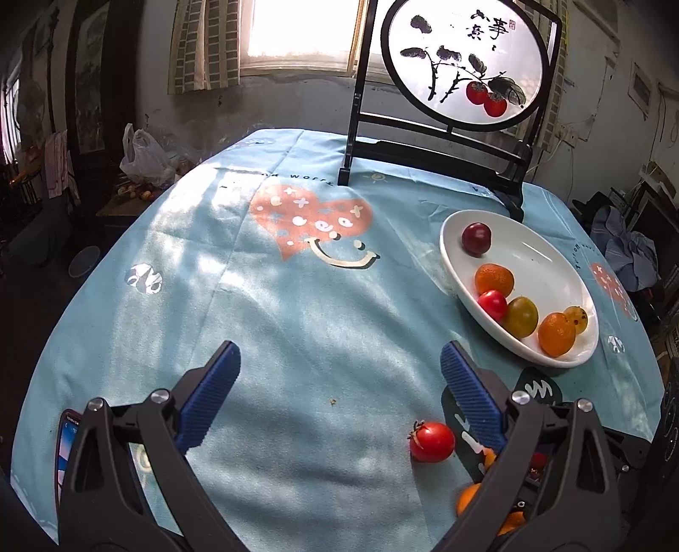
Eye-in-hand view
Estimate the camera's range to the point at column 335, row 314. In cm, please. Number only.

22.3

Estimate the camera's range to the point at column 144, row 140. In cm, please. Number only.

70.4

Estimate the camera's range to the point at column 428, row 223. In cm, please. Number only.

34.3

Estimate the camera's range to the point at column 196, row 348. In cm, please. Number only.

17.7

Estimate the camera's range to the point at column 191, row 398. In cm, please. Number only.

6.9

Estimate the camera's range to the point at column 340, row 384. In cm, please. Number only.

17.9

